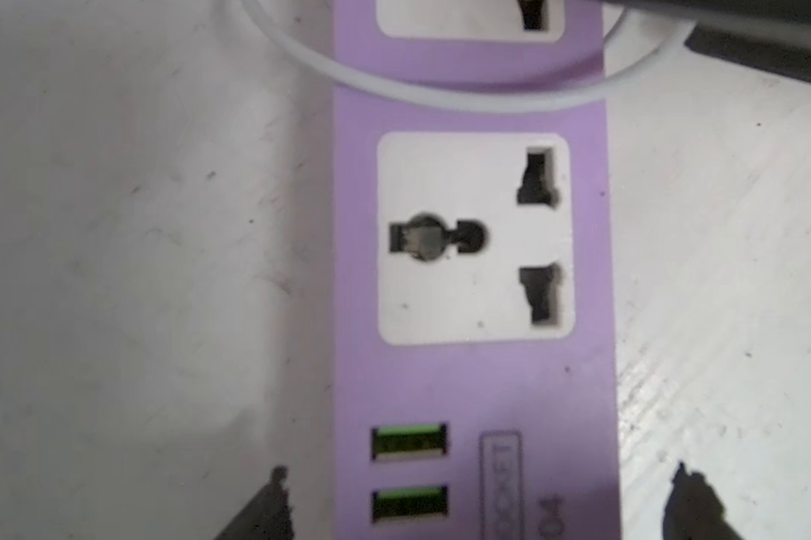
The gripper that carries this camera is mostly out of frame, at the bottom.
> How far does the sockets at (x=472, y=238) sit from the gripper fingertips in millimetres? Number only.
49
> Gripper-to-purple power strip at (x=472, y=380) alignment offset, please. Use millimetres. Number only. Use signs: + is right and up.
+1, +27
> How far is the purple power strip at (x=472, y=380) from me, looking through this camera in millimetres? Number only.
85
